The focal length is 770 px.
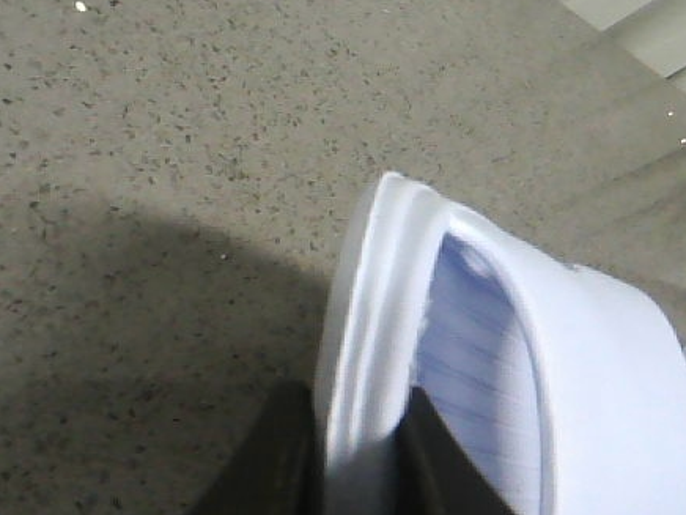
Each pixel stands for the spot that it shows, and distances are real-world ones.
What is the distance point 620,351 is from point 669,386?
0.017 metres

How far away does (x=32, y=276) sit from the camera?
208 millimetres

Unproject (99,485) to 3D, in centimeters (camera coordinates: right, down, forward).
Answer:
(-6.2, 5.8, 20.2)

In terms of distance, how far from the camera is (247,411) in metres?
0.242

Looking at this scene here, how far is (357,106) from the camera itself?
0.347 meters

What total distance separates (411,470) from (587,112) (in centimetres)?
50.8

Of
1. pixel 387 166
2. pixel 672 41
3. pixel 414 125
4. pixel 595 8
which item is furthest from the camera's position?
pixel 672 41

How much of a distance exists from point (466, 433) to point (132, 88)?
17.1 cm

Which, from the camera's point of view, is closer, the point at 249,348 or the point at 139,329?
the point at 139,329

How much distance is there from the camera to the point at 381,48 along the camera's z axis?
38.0cm

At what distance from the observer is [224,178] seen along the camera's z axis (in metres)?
0.271

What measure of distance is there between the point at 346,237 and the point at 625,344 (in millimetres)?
71

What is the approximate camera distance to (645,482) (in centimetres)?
14.7

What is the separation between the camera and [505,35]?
49.8cm

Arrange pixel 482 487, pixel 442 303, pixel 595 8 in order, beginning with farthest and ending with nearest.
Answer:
pixel 595 8
pixel 442 303
pixel 482 487

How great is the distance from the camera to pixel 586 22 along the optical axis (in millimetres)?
624

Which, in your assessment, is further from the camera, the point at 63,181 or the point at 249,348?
the point at 249,348

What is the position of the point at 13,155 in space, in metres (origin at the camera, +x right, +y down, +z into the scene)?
(-0.091, -0.028, 0.216)

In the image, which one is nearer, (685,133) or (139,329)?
(139,329)

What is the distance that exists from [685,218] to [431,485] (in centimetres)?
60.1

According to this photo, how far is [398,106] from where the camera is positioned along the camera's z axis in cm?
37.2

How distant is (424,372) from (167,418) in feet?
0.344

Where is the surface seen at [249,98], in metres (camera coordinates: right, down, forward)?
(-0.036, -0.061, 0.296)
